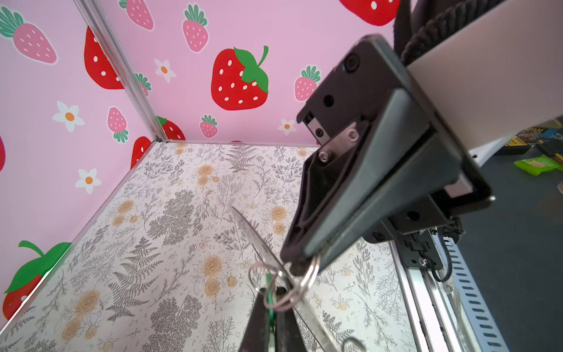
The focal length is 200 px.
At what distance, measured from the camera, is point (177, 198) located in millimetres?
531

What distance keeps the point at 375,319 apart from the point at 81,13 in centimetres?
89.5

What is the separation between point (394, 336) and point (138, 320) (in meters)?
0.44

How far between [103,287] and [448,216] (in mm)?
551

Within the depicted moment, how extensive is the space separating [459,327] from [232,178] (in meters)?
0.54

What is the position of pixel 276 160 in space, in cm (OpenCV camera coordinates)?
(0.9, -6.9, 60.1)

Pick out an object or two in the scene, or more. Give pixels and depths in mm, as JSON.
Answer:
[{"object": "green-tagged keys", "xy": [270, 297], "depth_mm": 83}]

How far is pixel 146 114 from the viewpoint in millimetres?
675

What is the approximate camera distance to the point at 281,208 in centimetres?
49.2

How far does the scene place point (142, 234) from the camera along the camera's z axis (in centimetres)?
46.7

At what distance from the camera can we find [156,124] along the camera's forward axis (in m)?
0.71

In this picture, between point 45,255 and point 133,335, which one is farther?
point 45,255

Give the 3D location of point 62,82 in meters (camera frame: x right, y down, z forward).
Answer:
(-0.484, -0.223, 0.453)

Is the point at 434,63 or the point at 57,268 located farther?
the point at 57,268

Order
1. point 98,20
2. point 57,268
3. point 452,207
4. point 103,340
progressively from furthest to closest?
point 98,20 > point 57,268 > point 103,340 > point 452,207

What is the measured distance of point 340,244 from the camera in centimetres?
6.6

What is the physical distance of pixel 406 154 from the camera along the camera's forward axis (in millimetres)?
84

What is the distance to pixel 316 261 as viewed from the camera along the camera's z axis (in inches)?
2.46
